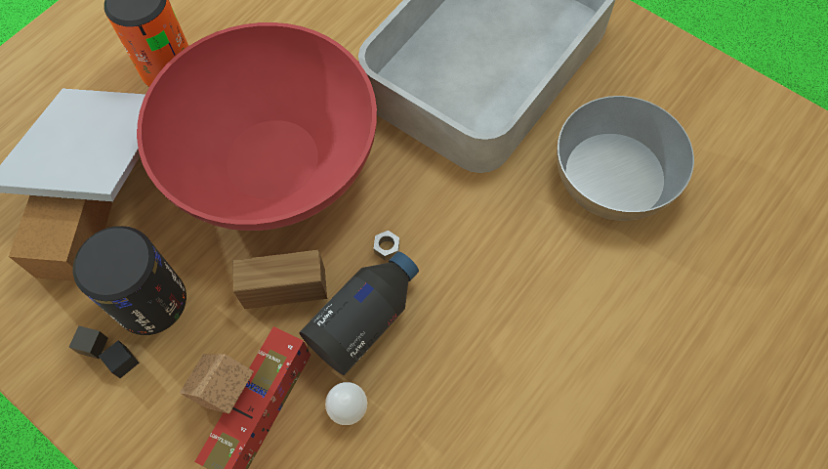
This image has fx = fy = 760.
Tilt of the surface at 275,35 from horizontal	78°
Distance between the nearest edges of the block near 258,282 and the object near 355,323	1.5 cm
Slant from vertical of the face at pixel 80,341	90°
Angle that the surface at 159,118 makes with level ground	66°
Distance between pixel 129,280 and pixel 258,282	12.0 cm
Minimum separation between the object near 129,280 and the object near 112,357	1.4 cm
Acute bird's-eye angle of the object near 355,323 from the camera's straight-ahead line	43°
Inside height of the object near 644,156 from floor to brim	4.9 cm
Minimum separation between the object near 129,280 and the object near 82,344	1.8 cm
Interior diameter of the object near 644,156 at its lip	13.9 cm
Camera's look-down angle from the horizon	65°
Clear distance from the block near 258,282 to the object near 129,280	5.9 cm
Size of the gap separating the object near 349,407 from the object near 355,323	0.7 cm
